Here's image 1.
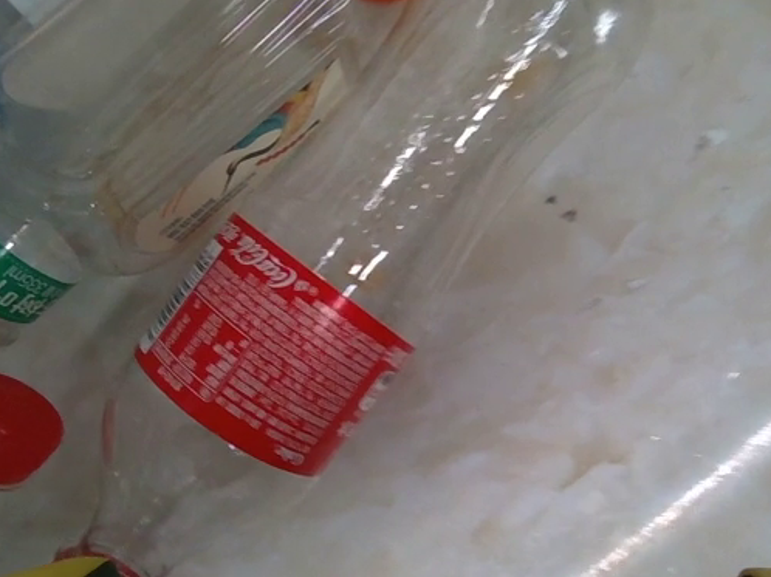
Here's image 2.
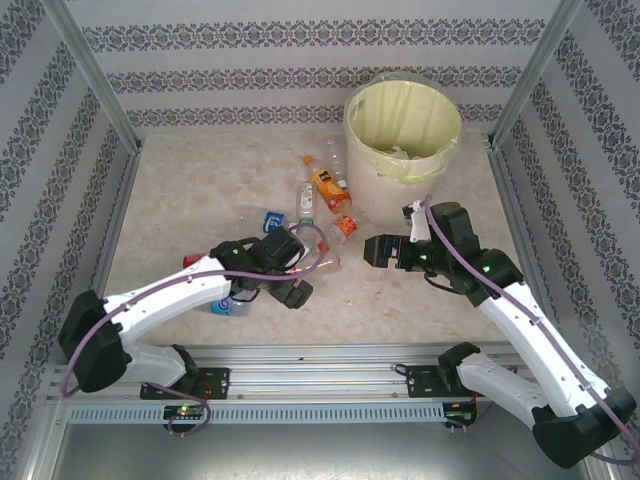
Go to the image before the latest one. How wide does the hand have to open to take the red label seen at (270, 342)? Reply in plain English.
Around 5.6 centimetres across.
